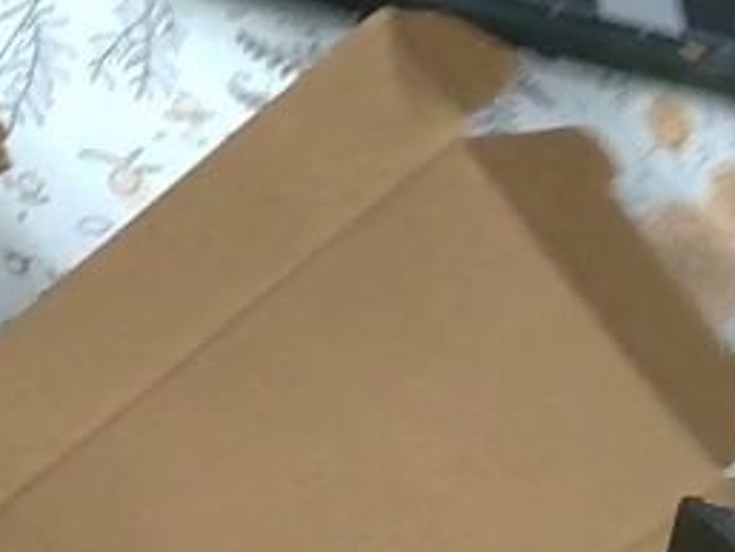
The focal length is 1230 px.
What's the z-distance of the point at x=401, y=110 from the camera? 8.2 inches
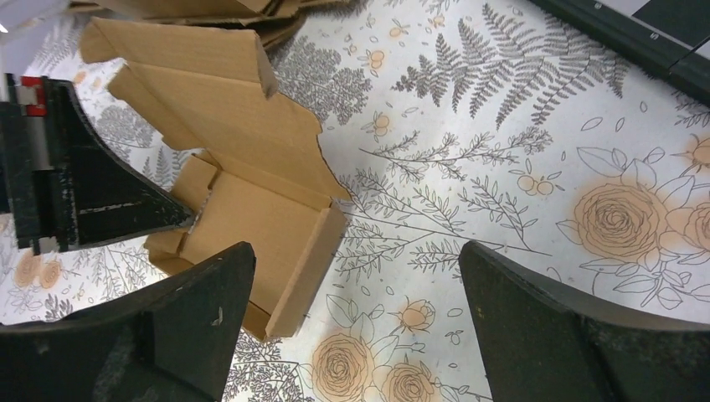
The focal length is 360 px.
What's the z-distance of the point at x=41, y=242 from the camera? 7.6 inches
